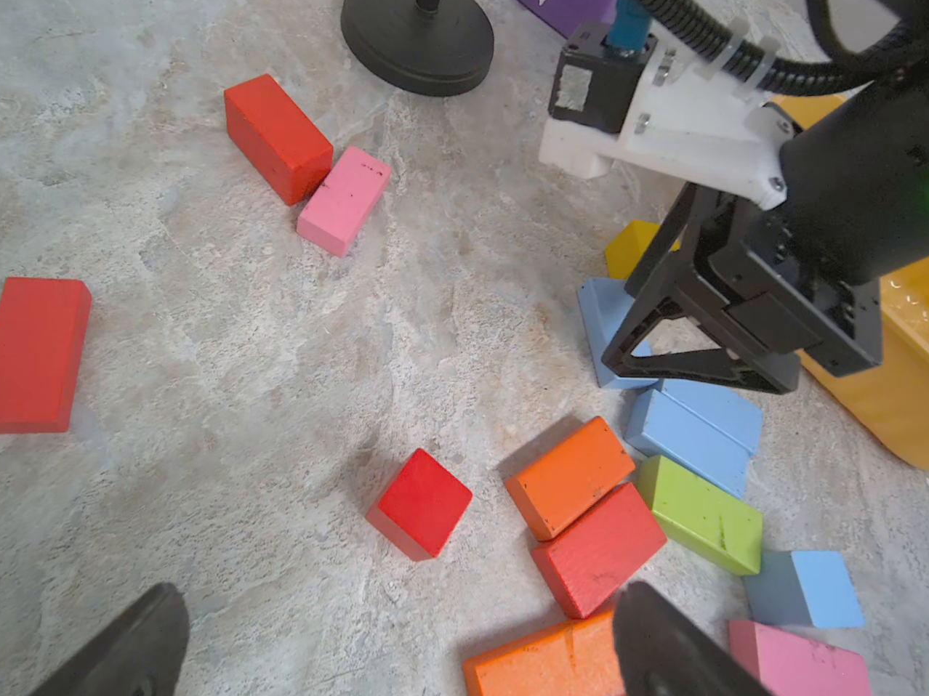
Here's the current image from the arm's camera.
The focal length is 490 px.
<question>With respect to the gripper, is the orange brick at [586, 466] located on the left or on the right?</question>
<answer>Right.</answer>
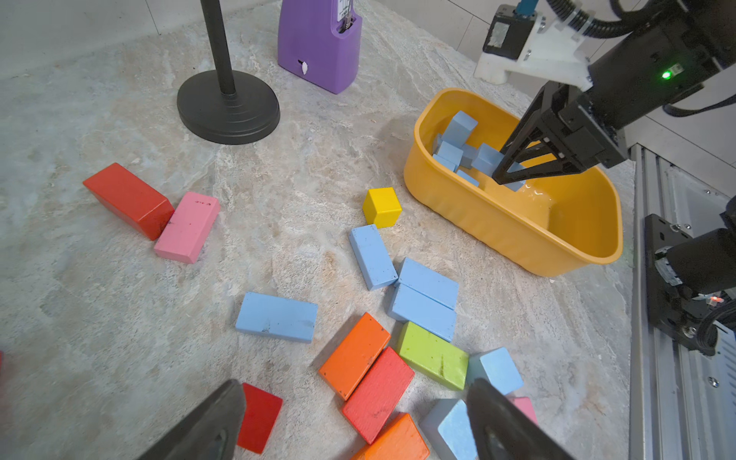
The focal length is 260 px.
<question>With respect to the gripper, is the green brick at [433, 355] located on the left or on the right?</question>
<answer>Right.</answer>
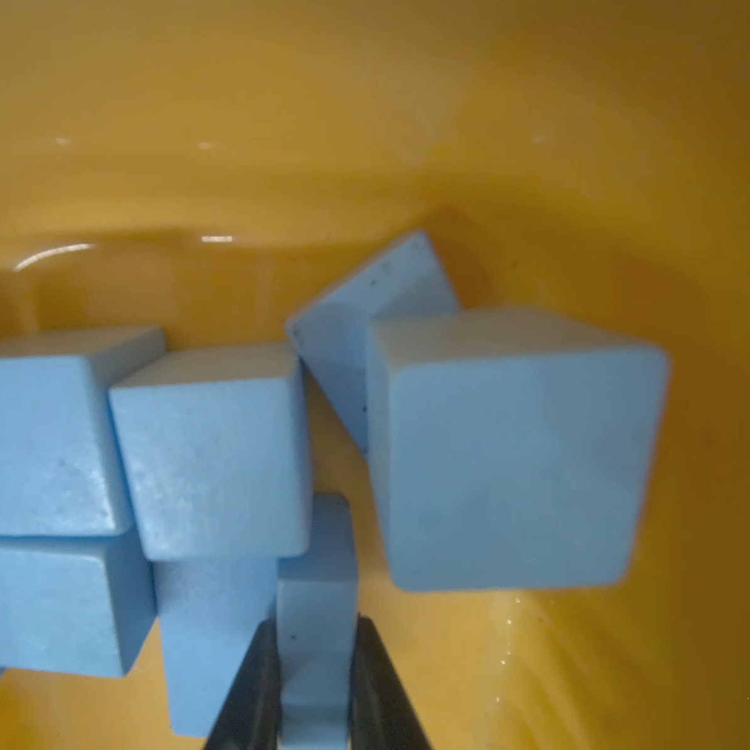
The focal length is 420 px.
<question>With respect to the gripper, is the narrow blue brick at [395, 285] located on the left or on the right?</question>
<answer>Right.</answer>
